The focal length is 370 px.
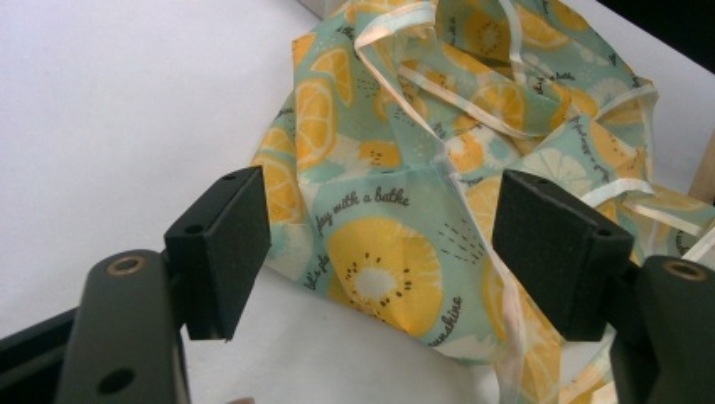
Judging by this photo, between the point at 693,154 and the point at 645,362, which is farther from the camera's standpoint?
the point at 693,154

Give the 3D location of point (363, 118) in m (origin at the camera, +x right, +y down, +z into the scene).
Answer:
(0.003, -0.038, 0.167)

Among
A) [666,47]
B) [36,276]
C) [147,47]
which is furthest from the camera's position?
[666,47]

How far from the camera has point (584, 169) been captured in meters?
0.19

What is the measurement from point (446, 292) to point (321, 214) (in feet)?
0.19

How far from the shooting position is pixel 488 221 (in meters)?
0.17

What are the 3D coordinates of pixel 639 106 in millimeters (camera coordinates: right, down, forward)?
(203, -69, 261)

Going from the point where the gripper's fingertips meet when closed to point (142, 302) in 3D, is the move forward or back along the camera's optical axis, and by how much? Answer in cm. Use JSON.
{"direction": "back", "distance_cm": 4.6}

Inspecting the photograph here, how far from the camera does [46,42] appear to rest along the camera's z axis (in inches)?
8.83

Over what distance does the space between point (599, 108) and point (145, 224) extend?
0.965 feet

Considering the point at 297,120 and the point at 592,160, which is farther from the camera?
the point at 592,160

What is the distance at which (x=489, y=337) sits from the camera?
12.8 cm

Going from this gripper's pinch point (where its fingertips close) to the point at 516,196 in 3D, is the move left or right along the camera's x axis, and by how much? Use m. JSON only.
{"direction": "right", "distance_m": 0.038}

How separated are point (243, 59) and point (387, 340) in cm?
20.8

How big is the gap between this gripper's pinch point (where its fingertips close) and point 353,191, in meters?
0.04

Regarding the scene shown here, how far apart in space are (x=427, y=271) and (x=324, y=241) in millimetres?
45

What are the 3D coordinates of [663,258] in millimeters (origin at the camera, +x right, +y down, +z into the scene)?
(60, 11, 71)

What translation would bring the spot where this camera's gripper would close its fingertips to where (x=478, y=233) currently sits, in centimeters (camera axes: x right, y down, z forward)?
(3.7, 1.5, 1.9)

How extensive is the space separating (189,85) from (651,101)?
0.32m

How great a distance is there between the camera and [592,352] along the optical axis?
0.650 feet

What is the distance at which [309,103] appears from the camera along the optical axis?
0.17 m

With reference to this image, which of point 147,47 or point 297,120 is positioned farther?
point 147,47

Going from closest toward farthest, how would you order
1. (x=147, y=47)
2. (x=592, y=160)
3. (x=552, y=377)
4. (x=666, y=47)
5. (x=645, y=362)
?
(x=645, y=362) → (x=552, y=377) → (x=592, y=160) → (x=147, y=47) → (x=666, y=47)

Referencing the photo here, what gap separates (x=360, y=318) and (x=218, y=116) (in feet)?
0.48

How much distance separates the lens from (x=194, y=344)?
15.8 cm

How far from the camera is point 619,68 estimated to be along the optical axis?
261 millimetres

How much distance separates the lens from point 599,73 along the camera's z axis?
10.16 inches
